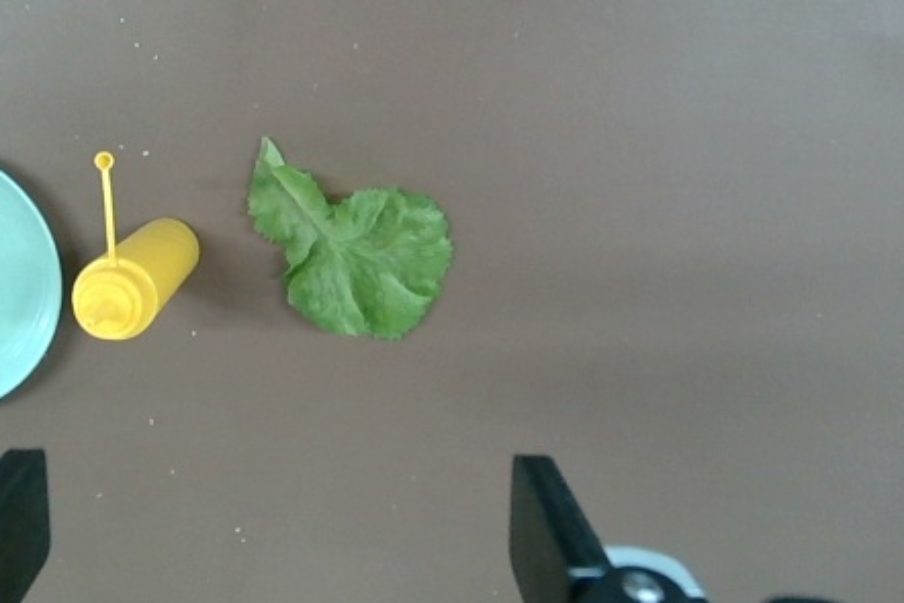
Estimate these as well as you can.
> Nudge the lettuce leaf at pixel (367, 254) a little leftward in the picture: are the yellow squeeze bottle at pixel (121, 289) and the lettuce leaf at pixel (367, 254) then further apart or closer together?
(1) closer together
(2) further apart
(1) closer together
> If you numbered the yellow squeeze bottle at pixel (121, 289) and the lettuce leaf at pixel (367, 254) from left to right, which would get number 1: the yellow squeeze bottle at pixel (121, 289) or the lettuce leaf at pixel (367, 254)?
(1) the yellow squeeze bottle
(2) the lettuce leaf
(1) the yellow squeeze bottle
